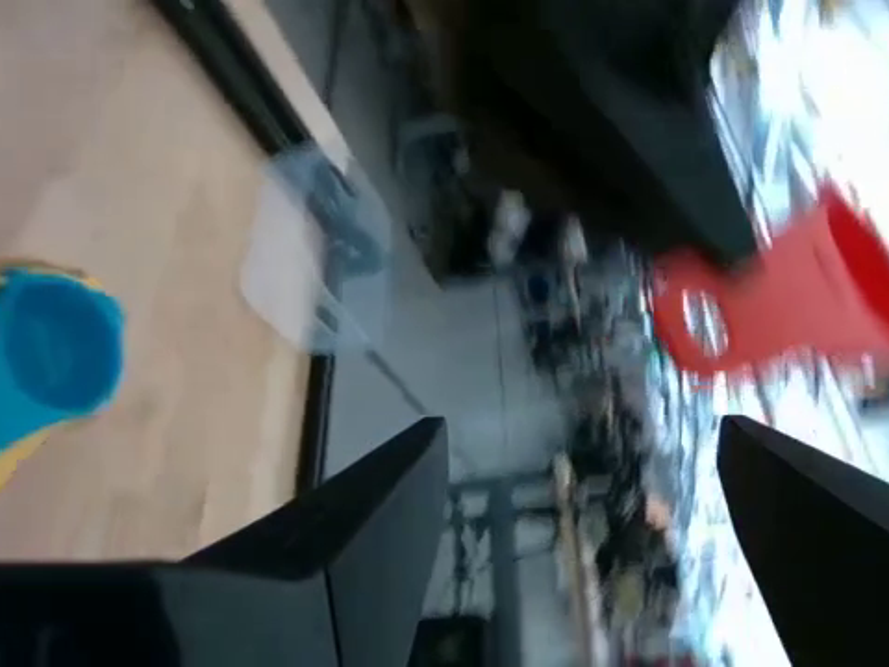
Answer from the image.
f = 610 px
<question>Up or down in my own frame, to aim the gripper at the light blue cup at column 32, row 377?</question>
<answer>down</answer>
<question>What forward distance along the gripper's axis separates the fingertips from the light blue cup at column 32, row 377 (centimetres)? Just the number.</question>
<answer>14.1</answer>
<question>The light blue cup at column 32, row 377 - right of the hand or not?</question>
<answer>No.</answer>
